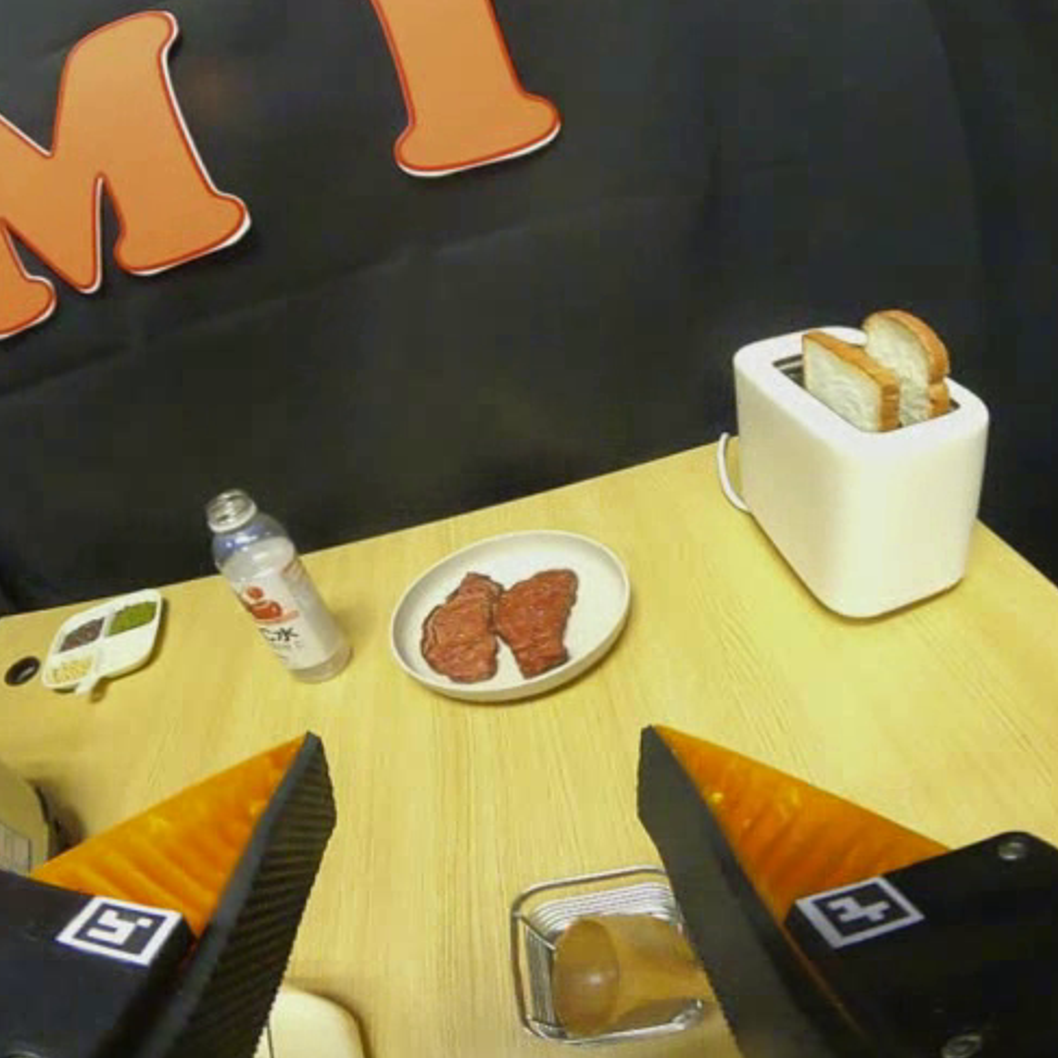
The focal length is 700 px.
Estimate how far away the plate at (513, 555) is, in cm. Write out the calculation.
Physical span ≈ 19.7 cm
Edge pixels: (395, 656), (626, 579)
Span in the image = sqrt((626 - 395)^2 + (656 - 579)^2) = 243 px
Depth = focal length * physical span / span in the image = 700 * 19.7 / 243 = 56.7 cm
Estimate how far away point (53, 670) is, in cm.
63.7
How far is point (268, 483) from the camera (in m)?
0.760
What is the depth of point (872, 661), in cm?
37.9
